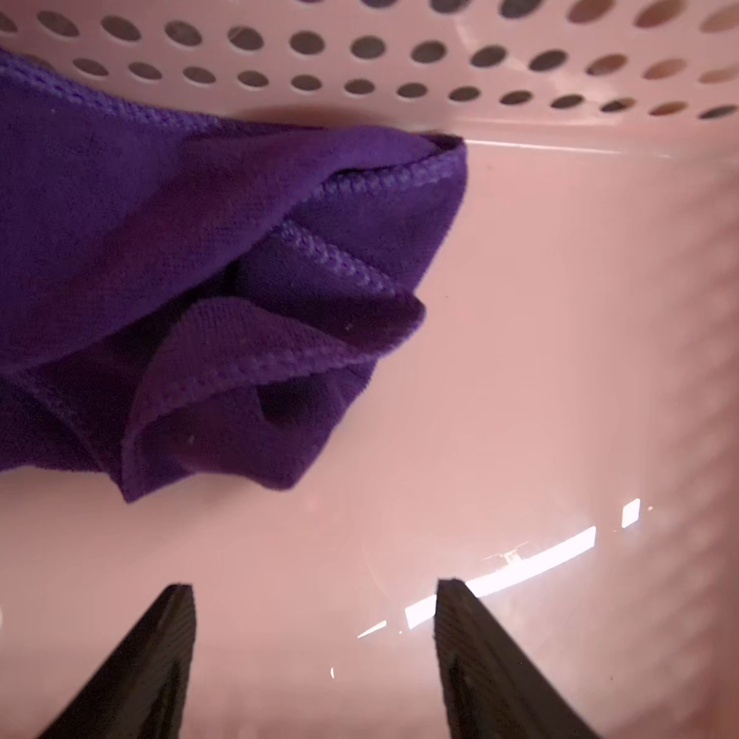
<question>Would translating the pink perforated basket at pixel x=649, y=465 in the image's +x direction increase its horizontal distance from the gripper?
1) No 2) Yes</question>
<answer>2) Yes</answer>
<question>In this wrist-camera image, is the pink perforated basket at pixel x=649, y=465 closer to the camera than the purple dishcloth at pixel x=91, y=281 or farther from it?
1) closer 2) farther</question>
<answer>2) farther</answer>
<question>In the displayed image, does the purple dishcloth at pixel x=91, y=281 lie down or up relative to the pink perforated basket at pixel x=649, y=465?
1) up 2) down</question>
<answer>1) up</answer>
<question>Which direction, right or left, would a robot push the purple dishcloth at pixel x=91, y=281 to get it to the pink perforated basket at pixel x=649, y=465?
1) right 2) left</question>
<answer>1) right</answer>
